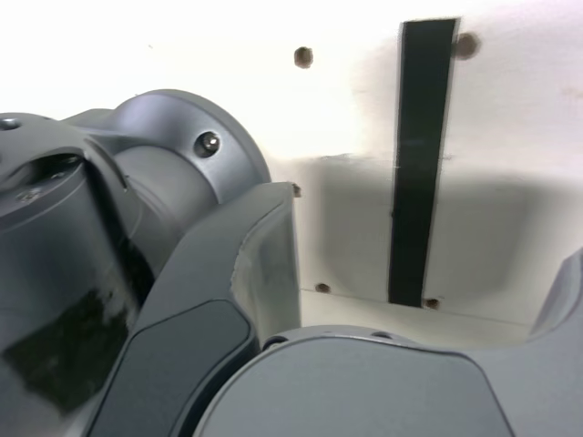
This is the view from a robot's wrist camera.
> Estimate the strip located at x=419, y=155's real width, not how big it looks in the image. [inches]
0.8 inches
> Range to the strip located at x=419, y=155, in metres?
0.161 metres
